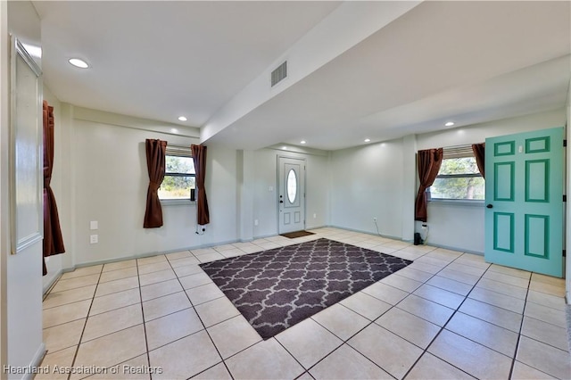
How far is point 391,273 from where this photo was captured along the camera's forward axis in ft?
10.3

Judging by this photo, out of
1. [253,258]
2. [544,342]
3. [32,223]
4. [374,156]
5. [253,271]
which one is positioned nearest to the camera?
[32,223]

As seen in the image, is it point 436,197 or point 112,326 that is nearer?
point 112,326

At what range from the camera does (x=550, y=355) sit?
161 centimetres

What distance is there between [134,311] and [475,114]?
212 inches

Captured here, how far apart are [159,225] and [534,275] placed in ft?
19.7

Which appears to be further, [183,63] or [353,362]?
[183,63]

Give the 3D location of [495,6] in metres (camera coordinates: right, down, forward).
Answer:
(1.07, -0.93, 1.07)

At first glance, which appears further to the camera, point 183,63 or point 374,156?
point 374,156

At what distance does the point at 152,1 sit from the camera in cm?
142

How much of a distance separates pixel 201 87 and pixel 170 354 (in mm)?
2741

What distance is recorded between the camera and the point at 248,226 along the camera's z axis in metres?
5.00

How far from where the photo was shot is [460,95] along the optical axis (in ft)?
8.77

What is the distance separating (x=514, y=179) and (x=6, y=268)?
18.5ft

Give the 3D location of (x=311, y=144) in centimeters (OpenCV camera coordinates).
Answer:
(71, -125, 573)

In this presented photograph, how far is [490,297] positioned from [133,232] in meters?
5.28

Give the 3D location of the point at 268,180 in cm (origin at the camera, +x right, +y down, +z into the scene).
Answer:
(-43, -24, 549)

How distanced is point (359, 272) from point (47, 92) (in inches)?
192

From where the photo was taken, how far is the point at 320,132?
435 cm

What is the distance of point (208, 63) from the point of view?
83.9 inches

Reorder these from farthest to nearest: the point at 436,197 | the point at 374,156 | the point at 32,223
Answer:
the point at 374,156 → the point at 436,197 → the point at 32,223

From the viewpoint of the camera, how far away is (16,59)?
4.12 feet

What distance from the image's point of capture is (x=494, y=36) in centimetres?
127
